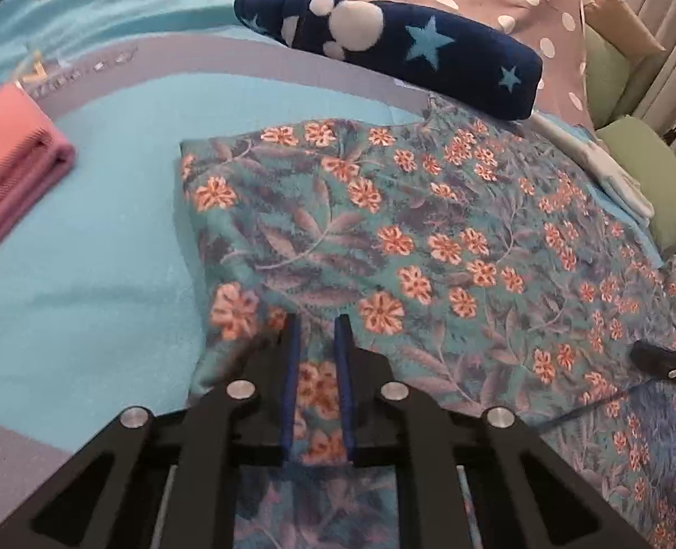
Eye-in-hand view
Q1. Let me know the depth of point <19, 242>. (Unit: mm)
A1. About 123 mm.

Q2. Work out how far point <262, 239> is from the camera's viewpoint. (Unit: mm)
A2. About 138 mm.

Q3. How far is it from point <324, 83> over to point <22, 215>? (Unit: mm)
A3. About 240 mm.

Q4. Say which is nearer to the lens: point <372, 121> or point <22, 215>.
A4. Point <22, 215>.

